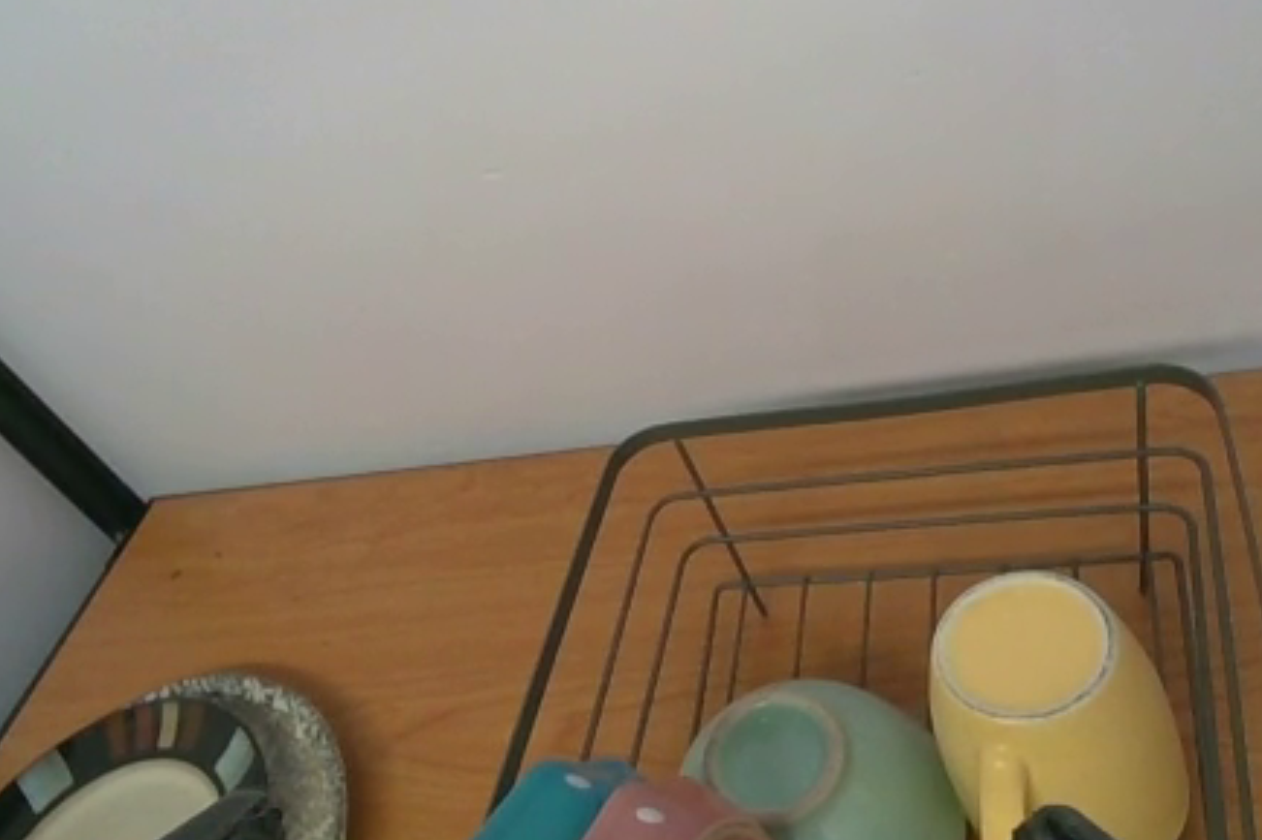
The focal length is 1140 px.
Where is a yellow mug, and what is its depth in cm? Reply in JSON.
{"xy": [1048, 699], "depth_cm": 34.3}
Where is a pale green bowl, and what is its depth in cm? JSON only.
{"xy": [841, 777], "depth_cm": 40.8}
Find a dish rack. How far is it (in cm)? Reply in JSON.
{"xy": [763, 547], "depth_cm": 59.9}
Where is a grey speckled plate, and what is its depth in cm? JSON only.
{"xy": [292, 733], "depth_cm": 61.5}
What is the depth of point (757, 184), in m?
0.549
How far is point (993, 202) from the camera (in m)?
0.526
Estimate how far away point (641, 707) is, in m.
0.557
